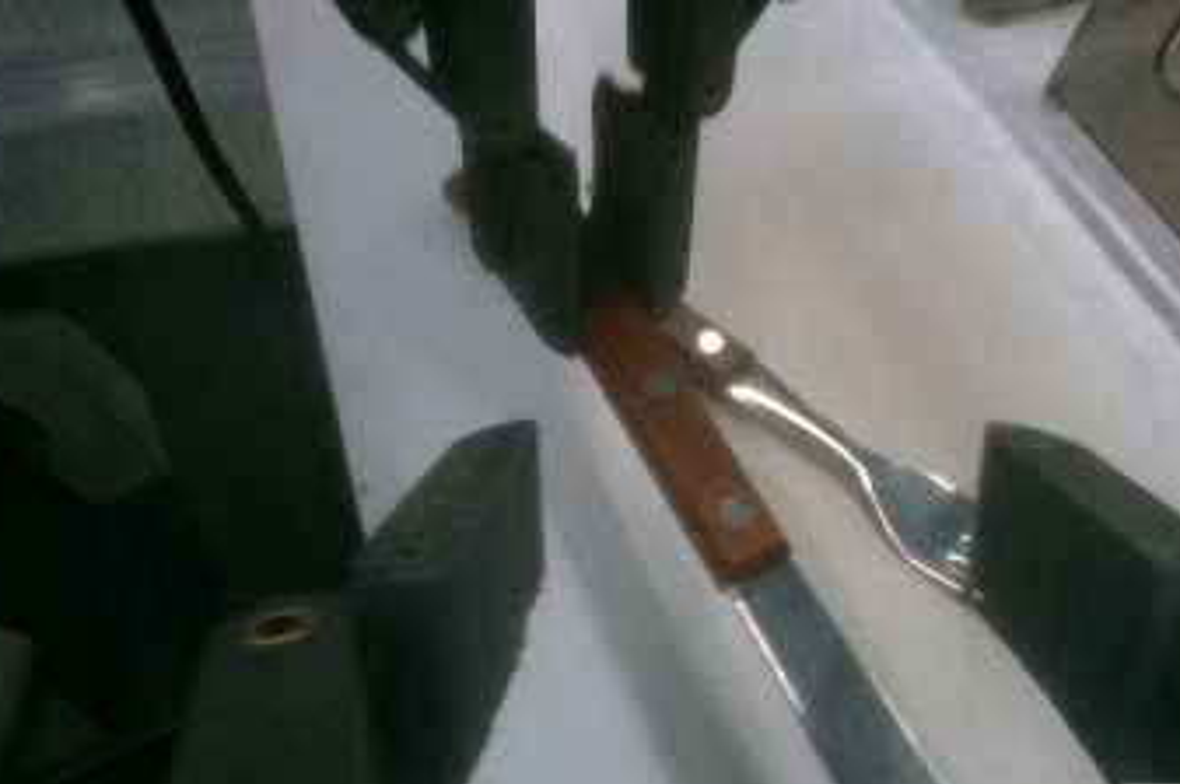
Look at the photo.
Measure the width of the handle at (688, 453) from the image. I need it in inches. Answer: 0.5 in.
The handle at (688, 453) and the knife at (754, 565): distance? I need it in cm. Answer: 2.1 cm.
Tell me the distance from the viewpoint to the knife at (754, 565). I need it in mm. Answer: 122 mm.
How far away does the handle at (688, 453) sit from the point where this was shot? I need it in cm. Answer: 12.8 cm.
